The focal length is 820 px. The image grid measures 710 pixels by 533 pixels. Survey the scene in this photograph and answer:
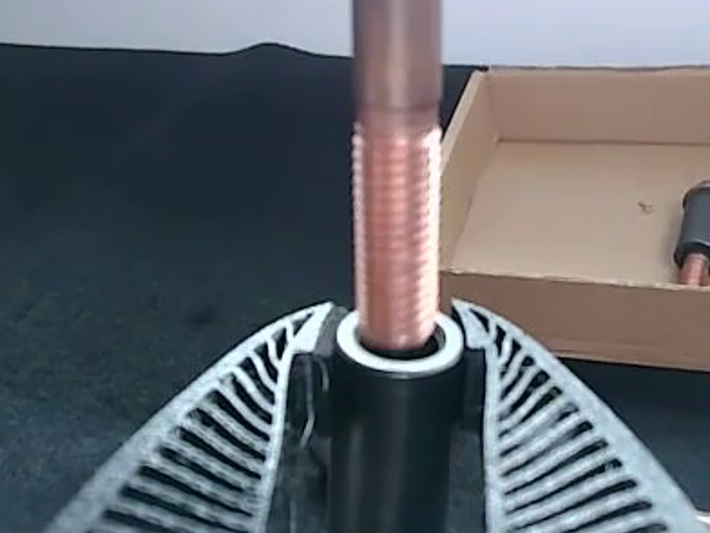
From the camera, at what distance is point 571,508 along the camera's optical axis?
94 mm

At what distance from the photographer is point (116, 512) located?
3.65 inches

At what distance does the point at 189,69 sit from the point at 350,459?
1.539 feet

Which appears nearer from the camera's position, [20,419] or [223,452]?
[223,452]

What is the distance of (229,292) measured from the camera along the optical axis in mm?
361

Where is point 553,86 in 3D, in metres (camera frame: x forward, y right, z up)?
(0.394, 0.097, 0.088)

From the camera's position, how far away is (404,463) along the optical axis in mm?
121

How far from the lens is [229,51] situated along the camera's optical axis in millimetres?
562

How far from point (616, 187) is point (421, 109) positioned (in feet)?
0.949

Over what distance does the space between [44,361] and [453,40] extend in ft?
0.940

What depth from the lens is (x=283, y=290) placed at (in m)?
0.356

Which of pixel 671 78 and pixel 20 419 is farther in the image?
pixel 671 78

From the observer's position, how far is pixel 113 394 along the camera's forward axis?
325 millimetres

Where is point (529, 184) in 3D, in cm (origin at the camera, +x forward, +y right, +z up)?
(38.4, 8.3, 3.9)

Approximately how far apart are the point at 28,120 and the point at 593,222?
14.20 inches

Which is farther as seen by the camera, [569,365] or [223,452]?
[569,365]

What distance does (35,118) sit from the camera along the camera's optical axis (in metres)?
0.528

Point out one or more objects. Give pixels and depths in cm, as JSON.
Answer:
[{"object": "black sleeve", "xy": [388, 466], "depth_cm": 12.1}]
